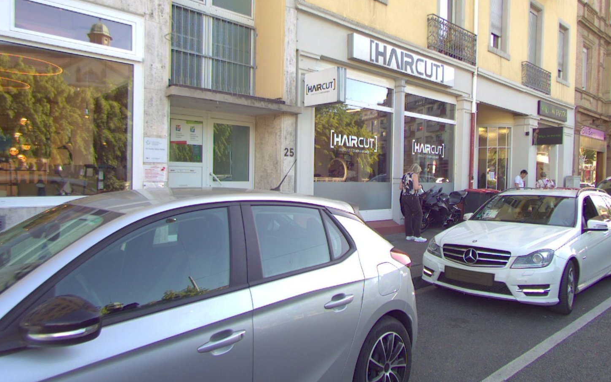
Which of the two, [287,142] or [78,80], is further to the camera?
[78,80]

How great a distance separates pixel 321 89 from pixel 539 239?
4253 millimetres

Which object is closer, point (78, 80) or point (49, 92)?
point (78, 80)

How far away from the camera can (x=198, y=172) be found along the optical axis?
297 inches

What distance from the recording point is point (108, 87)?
7.47 meters

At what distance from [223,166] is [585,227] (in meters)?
6.80

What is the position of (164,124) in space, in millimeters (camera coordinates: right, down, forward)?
(-2409, -1091, 7086)

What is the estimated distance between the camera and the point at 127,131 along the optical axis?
6.41 meters

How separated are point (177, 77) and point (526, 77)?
12.9m

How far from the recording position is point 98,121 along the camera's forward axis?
797 centimetres

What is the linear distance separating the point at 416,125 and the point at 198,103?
985 centimetres

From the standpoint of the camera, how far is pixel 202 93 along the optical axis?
250 inches

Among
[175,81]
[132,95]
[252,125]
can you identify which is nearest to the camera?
[132,95]

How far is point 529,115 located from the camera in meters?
15.1

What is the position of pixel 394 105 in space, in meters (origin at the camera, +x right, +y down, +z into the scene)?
(2.17, -2.00, 10.13)

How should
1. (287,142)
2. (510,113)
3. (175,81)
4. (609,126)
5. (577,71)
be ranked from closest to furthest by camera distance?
(175,81)
(287,142)
(510,113)
(577,71)
(609,126)

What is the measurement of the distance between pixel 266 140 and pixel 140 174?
2688 mm

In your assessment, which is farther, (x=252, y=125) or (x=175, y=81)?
(x=252, y=125)

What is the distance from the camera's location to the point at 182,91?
6.13m

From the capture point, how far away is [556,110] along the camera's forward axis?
54.1ft

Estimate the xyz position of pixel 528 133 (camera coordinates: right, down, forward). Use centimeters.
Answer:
(810, -203, 1518)

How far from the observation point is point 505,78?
13.2m

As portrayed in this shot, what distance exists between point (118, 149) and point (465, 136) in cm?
929
